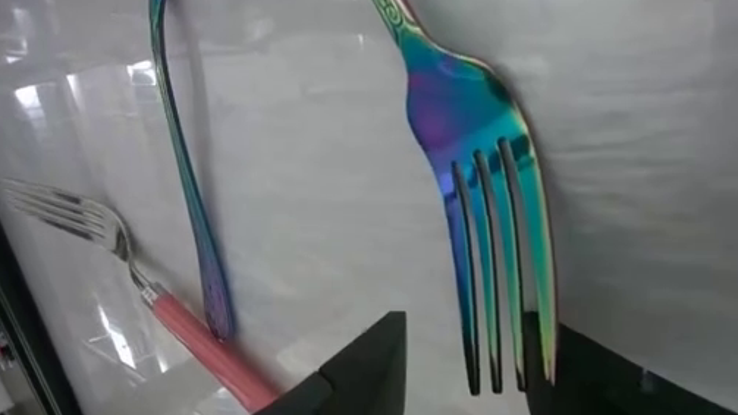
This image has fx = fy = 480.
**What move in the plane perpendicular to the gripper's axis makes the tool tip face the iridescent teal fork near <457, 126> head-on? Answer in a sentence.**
In the plane normal to the approach direction, the tool must move to align with the iridescent teal fork near <457, 126> by 2mm to the left and 45mm up.

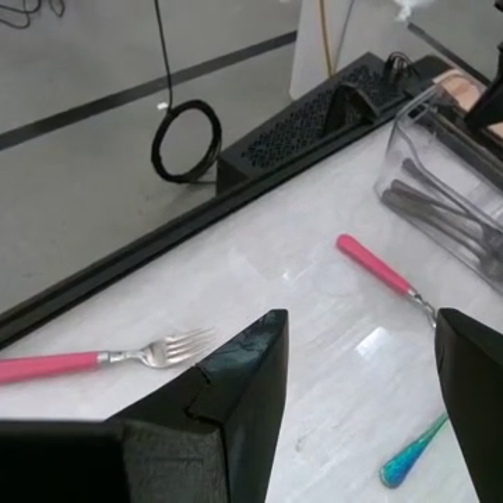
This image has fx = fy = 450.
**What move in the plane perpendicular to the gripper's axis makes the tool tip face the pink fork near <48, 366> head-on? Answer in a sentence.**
In the plane normal to the approach direction, the tool must move to align with the pink fork near <48, 366> by 230mm to the left and 154mm down.

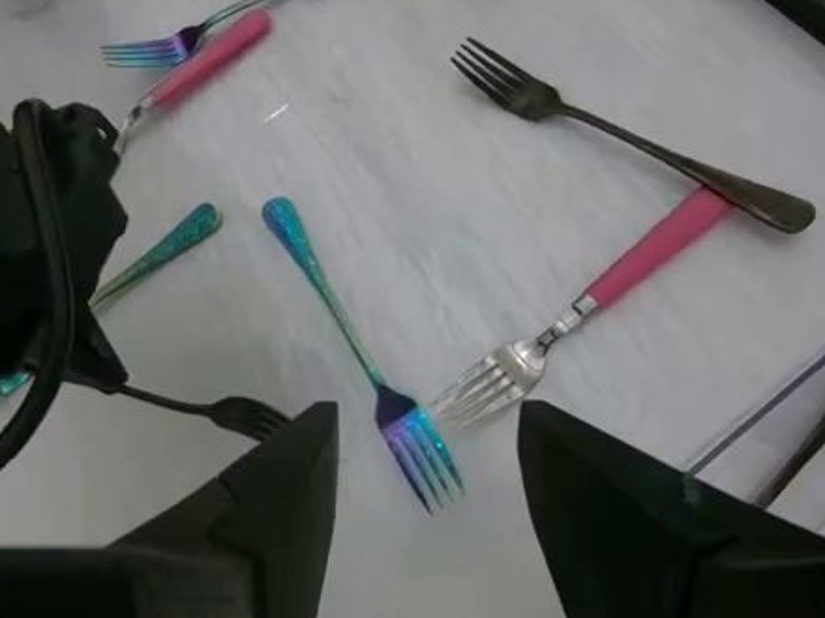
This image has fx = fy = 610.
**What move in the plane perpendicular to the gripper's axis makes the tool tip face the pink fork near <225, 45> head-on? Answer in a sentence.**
In the plane normal to the approach direction, the tool must move to align with the pink fork near <225, 45> by 107mm to the left and 86mm up.

